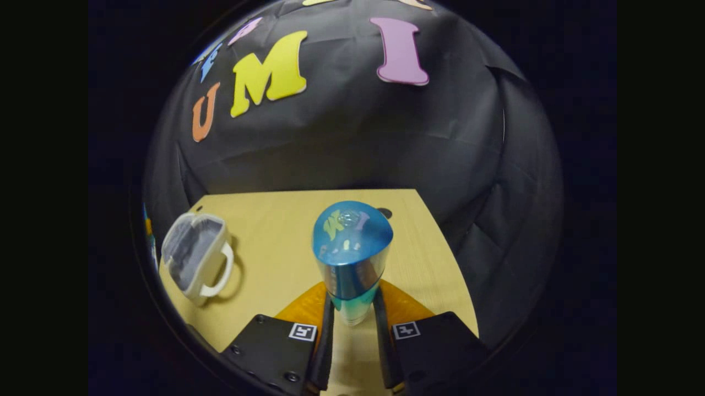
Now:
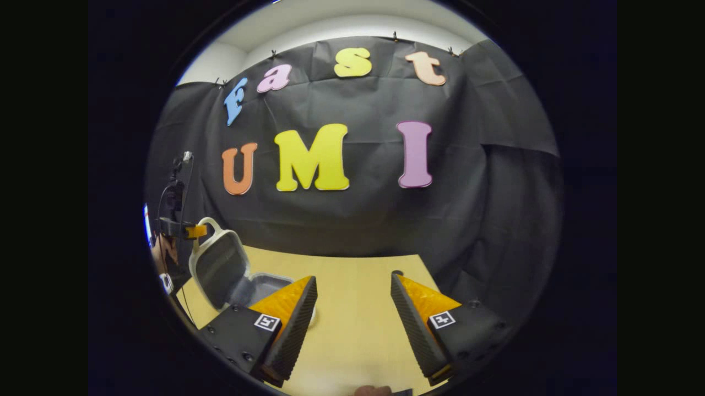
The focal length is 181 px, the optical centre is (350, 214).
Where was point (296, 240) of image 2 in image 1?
[249, 168]
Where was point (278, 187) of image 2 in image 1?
[232, 113]
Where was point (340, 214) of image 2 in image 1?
[293, 125]
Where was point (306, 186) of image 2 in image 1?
[258, 100]
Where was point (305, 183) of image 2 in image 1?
[256, 98]
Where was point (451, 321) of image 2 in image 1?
on the gripper
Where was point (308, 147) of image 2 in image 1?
[262, 61]
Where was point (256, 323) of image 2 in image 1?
on the gripper
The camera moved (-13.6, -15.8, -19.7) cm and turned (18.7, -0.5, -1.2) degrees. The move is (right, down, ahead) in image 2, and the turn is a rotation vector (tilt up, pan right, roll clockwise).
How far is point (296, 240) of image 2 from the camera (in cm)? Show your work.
Same point in image 1: (249, 168)
Lens distortion: too large to triangulate
Estimated depth ≈ 88.9 cm
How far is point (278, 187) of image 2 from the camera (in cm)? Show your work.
Same point in image 1: (232, 113)
Lens distortion: too large to triangulate
Estimated depth ≈ 81.3 cm
